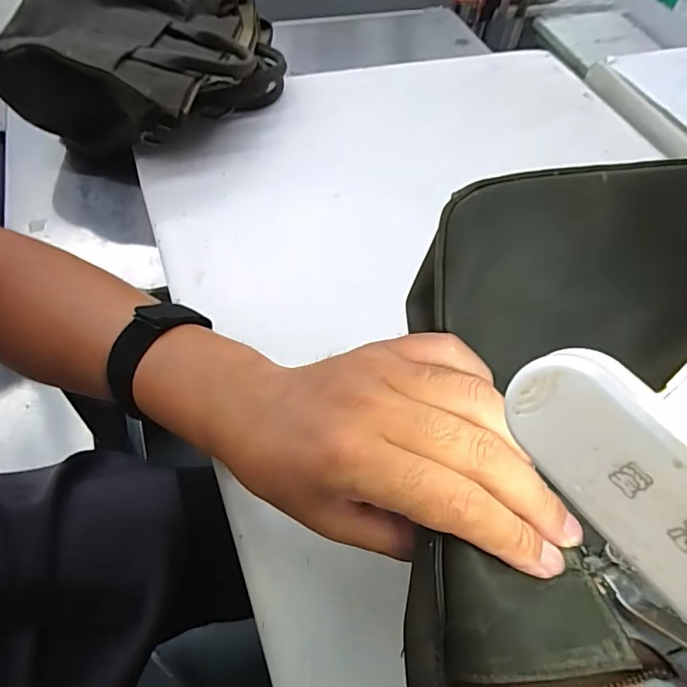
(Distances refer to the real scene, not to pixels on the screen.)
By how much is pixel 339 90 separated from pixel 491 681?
0.643 metres

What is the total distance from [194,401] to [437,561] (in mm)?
132

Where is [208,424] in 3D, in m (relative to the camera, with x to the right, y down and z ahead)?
(-0.065, 0.040, 0.233)

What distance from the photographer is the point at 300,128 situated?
59.8cm

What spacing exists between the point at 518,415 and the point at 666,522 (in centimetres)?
3.2

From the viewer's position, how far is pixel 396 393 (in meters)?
0.197

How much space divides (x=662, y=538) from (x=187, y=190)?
0.520 meters

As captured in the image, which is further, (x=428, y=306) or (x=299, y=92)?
(x=299, y=92)

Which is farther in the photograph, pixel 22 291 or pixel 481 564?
pixel 22 291

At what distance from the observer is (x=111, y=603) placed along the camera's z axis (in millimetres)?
384

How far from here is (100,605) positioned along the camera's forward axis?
0.380 m

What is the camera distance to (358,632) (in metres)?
0.304

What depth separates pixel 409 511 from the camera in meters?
0.177

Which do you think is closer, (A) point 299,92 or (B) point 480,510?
(B) point 480,510

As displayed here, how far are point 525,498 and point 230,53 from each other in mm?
585

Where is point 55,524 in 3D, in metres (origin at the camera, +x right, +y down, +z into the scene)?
(-0.248, 0.157, 0.401)

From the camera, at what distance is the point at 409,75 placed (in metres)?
0.693

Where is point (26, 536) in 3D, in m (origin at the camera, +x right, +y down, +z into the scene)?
(-0.264, 0.161, 0.384)

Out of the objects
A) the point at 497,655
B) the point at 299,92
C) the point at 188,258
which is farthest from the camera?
the point at 299,92

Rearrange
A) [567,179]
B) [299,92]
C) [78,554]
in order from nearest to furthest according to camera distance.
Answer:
[567,179] → [78,554] → [299,92]

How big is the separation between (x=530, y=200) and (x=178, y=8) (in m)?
0.600

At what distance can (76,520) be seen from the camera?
0.410 m

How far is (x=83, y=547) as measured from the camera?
39.8 cm
